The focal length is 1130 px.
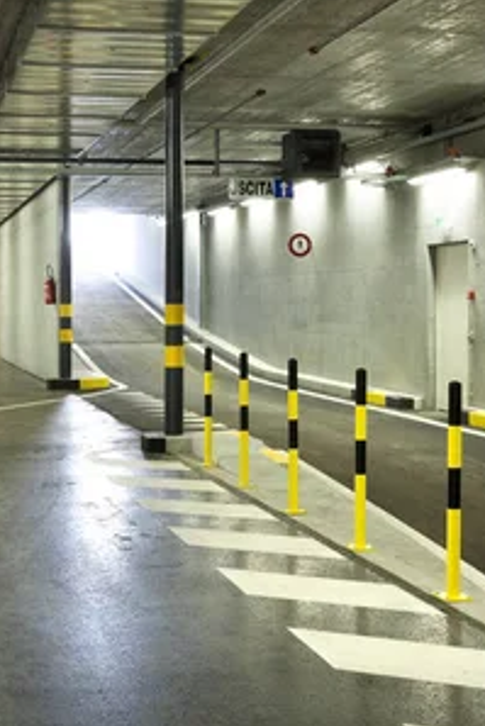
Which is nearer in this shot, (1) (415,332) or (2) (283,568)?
(2) (283,568)

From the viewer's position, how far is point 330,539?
300 inches

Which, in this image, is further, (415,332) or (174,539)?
(415,332)

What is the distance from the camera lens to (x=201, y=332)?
29917mm

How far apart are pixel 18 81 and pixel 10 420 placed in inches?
233

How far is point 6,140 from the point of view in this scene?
50.4 ft

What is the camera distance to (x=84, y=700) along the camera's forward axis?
4.64 meters

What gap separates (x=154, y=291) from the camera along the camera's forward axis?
38.5 metres

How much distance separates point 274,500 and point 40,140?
315 inches

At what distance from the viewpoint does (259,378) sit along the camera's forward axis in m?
23.8

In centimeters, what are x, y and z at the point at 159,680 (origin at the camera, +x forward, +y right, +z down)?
(487, -35, 134)

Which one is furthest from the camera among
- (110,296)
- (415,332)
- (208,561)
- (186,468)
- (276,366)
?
(110,296)

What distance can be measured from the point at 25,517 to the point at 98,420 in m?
6.96

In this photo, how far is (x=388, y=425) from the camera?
1523cm

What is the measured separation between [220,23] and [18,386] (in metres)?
13.7

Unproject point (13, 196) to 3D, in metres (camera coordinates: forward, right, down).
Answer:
(24.70, -5.04, -3.67)

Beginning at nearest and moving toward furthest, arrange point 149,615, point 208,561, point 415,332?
point 149,615
point 208,561
point 415,332

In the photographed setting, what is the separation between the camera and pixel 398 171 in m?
17.0

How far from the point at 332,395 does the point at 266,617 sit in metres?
14.6

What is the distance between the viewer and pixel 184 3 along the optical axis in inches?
332

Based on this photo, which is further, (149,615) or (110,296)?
(110,296)

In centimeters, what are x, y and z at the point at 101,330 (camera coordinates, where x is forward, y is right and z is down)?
(3249, -405, -95)

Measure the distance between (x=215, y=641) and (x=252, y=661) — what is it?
1.09 ft
